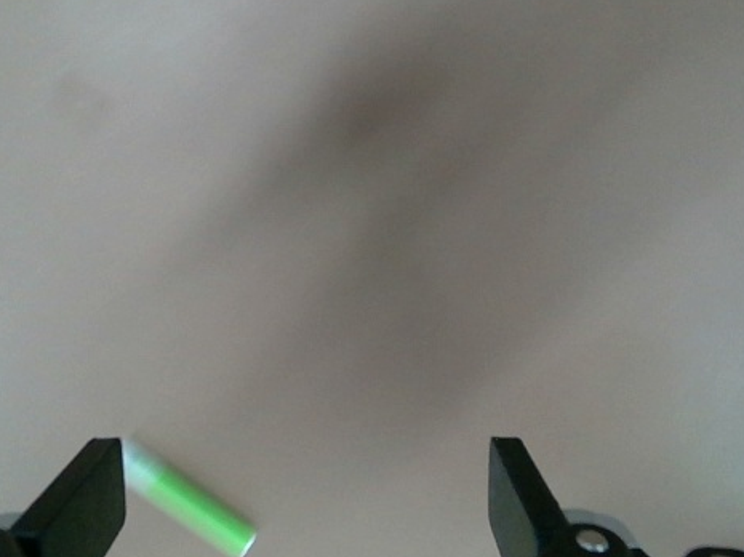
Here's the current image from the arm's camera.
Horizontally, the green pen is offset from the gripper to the left.
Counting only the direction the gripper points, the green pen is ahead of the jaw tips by 264mm.
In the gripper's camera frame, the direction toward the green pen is down.
